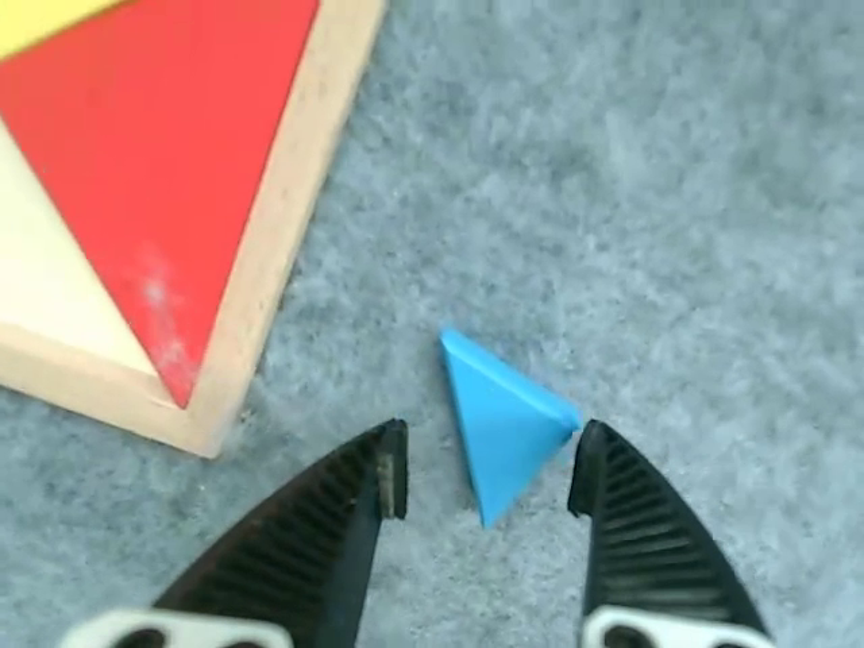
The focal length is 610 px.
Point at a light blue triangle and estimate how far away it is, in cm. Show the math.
Position in the image: (502, 420)
Opposite edges: (457, 430), (570, 401)
Span in the image = sqrt((570 - 457)^2 + (430 - 401)^2) = 117 px
Physical span: about 2.6 cm
Depth = focal length * physical span / span in the image = 610 * 2.6 / 117 = 13.6 cm
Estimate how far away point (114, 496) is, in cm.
14.2
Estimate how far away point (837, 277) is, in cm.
12.6
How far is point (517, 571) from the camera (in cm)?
15.1
